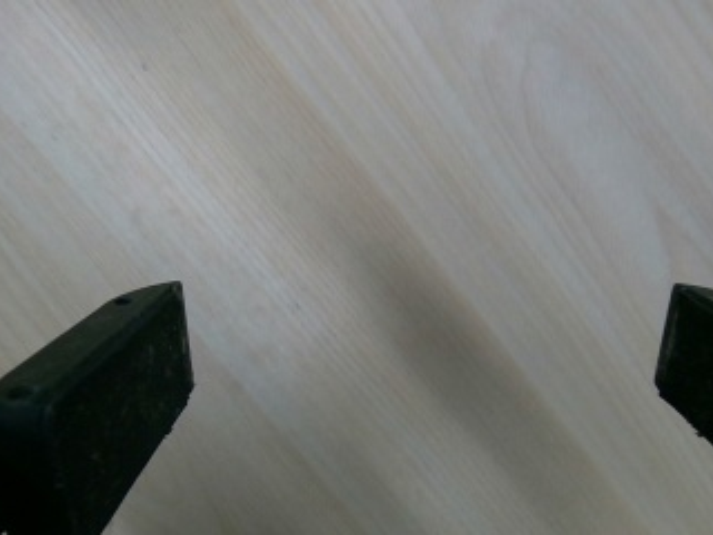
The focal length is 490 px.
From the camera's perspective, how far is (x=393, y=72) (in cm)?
15.8

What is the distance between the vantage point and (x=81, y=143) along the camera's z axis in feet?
0.545

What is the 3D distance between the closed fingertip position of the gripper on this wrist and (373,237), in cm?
5.4

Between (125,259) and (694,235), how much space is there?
7.60 inches

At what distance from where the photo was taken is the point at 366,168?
0.161 meters

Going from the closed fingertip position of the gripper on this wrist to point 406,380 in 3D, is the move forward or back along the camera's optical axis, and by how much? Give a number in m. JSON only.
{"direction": "forward", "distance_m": 0.057}

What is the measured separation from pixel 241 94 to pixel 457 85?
7.1cm

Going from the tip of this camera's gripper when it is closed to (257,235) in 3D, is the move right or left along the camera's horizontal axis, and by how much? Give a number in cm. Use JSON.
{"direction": "left", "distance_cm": 4.7}

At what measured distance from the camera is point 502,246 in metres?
0.161

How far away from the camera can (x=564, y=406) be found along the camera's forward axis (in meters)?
0.167

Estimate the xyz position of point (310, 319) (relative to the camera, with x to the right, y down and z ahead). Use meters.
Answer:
(-0.015, 0.018, 0.167)

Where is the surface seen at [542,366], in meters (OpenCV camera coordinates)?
(0.065, 0.035, 0.166)

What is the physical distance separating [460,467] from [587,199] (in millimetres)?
103

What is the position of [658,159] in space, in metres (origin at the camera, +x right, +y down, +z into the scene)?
(0.101, -0.036, 0.156)

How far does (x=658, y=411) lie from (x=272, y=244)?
5.81 inches

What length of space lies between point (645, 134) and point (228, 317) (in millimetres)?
153

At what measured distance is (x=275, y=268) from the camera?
0.166 metres

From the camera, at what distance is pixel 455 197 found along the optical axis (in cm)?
16.0

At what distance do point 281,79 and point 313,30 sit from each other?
0.73 inches

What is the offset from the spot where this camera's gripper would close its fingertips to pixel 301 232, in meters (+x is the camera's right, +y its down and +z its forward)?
(-0.032, -0.018, 0.052)

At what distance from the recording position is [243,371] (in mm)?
170

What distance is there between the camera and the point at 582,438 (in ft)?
0.552
